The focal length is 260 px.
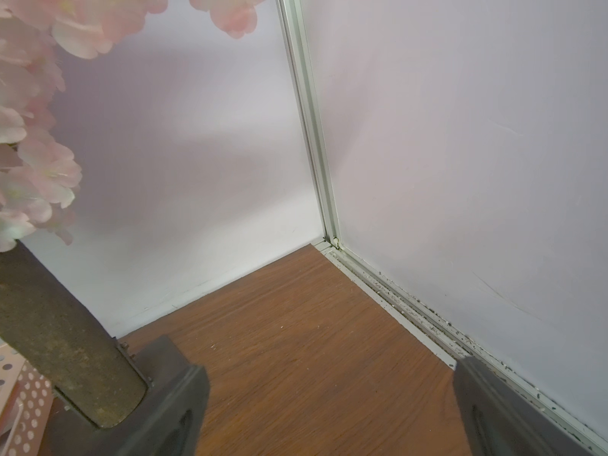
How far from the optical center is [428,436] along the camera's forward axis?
0.235 metres

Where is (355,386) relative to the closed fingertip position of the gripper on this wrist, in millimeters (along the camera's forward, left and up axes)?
(199, -54, -121)

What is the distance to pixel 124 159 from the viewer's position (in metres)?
0.414

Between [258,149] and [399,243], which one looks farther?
[258,149]

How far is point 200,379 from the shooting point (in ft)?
0.305

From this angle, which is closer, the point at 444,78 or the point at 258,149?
the point at 444,78

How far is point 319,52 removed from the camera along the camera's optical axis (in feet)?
1.411

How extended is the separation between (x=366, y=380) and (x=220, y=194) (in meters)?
0.375

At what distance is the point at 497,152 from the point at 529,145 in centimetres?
2.7

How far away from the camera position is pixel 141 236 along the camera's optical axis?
45.3 centimetres

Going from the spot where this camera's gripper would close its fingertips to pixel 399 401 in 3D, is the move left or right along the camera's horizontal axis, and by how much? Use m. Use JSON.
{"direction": "right", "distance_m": 0.096}

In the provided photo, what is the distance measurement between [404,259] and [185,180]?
400mm

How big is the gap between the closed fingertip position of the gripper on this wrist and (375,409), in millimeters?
228

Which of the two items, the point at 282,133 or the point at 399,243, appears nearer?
the point at 399,243

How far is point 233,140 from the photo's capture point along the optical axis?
0.472 metres

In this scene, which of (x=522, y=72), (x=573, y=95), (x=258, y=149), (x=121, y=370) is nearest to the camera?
(x=573, y=95)

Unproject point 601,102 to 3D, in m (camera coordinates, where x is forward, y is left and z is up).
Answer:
(0.167, -0.210, 0.083)

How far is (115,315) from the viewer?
0.476 meters

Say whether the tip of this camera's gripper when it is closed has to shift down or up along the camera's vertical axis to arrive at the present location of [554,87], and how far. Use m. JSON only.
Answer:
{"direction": "up", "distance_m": 0.153}

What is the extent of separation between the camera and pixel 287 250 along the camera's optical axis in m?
0.587

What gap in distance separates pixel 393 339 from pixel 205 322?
0.314 m

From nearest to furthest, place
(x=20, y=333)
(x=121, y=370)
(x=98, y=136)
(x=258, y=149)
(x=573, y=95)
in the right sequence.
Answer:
1. (x=573, y=95)
2. (x=20, y=333)
3. (x=121, y=370)
4. (x=98, y=136)
5. (x=258, y=149)

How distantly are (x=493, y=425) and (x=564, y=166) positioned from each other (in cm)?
22.8

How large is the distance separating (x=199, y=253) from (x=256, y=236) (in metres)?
0.114

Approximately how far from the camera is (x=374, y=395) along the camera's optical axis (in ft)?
0.918

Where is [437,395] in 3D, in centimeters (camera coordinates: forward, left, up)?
(26.2, -14.2, -16.5)

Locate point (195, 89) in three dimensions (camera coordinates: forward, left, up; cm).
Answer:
(42.7, 17.5, 21.0)
